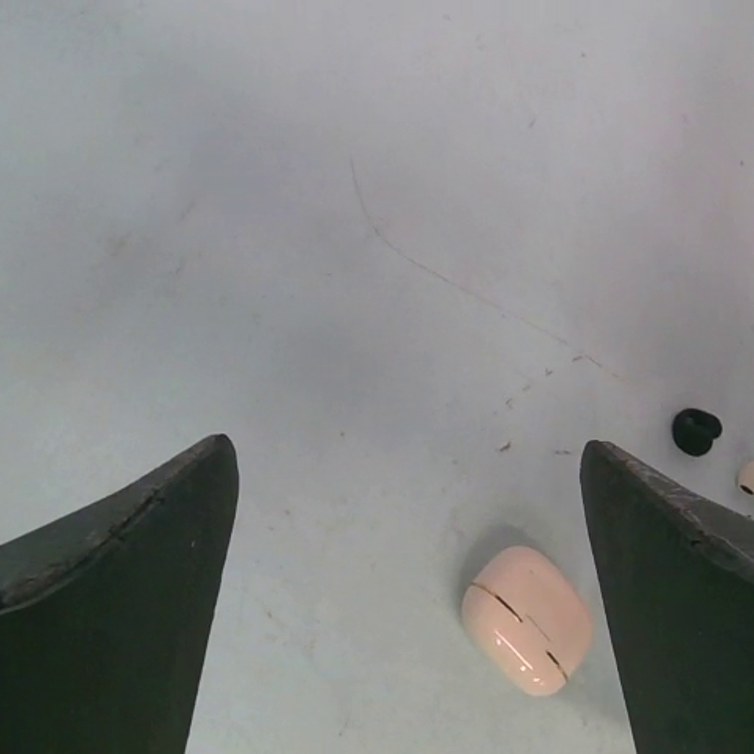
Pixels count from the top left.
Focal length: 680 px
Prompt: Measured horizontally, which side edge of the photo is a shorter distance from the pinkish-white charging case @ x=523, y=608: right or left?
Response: Right.

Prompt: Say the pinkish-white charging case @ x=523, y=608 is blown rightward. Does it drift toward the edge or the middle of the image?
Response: The edge.

